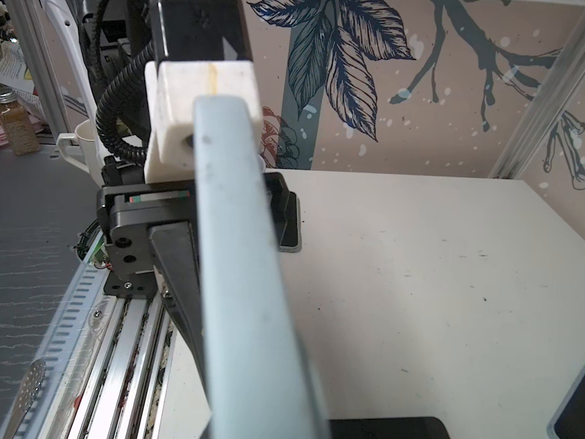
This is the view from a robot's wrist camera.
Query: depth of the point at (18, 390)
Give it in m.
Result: 0.289 metres
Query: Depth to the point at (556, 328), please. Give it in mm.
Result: 502 millimetres
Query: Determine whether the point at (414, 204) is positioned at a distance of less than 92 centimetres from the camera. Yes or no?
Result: yes
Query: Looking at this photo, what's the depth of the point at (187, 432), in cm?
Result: 32.0 centimetres
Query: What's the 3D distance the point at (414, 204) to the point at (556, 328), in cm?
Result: 28.3 centimetres
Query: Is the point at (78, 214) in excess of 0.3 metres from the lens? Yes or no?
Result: yes
